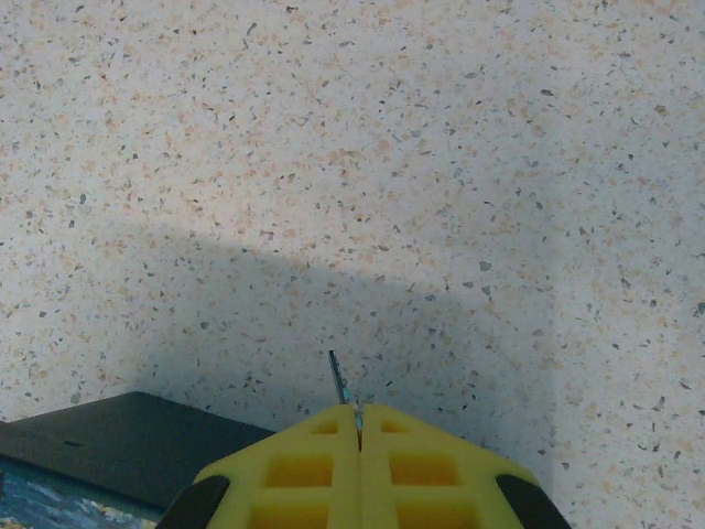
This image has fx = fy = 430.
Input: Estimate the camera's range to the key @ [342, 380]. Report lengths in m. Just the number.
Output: 0.157
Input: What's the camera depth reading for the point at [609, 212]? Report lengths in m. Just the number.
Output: 0.152
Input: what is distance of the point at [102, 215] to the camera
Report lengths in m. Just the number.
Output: 0.183
